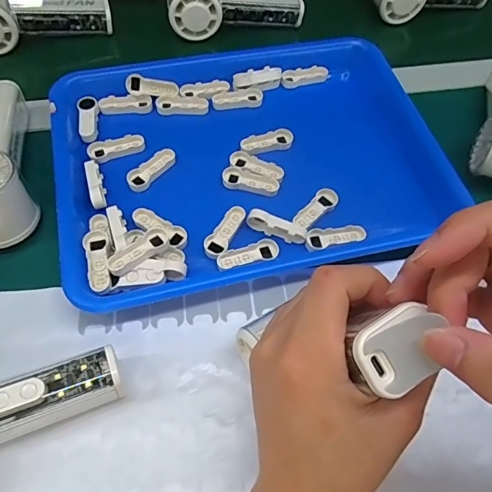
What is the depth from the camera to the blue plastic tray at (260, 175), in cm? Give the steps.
Edge pixels: (61, 279), (473, 199)
Physical size across the line of sight ≈ 38.2 cm
Apparent size = √((473 − 61)² + (279 − 199)²) = 420 px
Focal length ≈ 430 px
Depth = focal length × physical size / apparent size = 430 × 38.2 / 420 = 39.1 cm
